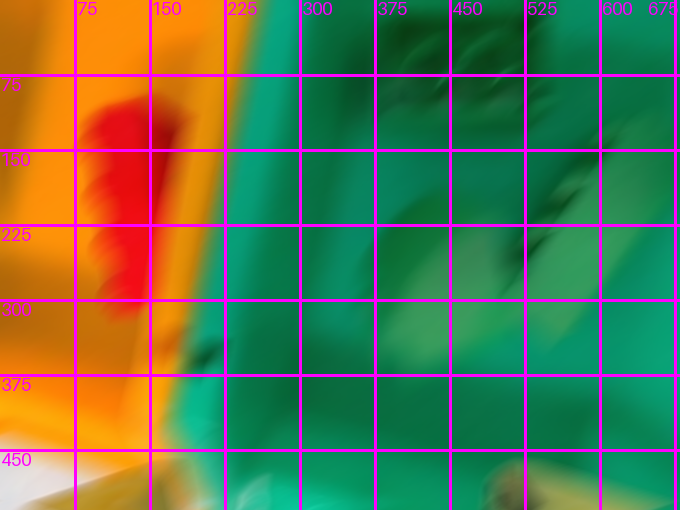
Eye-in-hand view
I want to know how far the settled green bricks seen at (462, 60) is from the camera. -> 7.0 inches.
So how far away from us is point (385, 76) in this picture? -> 7.1 inches.
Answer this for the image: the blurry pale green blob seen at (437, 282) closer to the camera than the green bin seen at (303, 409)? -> Yes.
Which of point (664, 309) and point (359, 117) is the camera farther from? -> Point (359, 117).
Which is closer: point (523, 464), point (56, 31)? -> Point (523, 464).
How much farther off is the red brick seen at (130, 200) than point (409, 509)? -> 0.9 inches.
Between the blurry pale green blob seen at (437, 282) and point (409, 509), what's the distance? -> 2.4 inches.
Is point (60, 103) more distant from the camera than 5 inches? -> Yes.
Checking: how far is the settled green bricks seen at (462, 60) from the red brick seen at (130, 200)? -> 4.3 inches.
